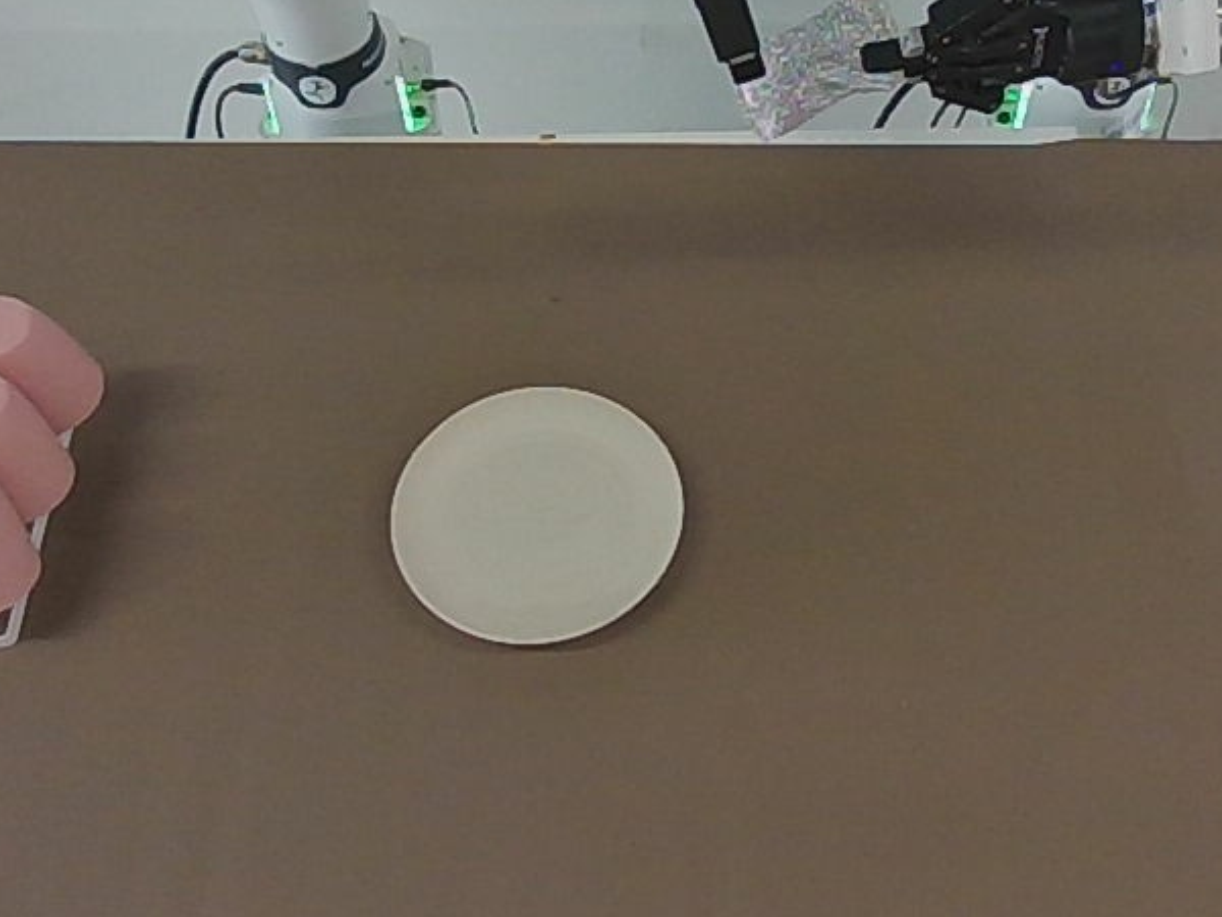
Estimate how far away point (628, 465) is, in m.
1.02
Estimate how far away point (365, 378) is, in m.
1.07
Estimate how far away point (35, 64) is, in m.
1.91
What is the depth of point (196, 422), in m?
1.04
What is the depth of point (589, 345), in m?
1.10
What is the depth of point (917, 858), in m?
0.85
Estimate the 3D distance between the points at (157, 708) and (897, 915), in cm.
54.2
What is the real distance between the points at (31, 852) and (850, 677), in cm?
57.4
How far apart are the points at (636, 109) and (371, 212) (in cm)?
91.9
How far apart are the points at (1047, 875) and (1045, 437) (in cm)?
35.8
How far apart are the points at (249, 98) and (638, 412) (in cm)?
65.3
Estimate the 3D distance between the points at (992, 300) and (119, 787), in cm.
80.4
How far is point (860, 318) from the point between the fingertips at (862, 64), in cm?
32.7
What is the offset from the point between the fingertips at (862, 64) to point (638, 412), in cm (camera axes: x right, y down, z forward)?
-16.2, 23.8, 19.8
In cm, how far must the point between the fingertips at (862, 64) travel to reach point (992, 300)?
36.8
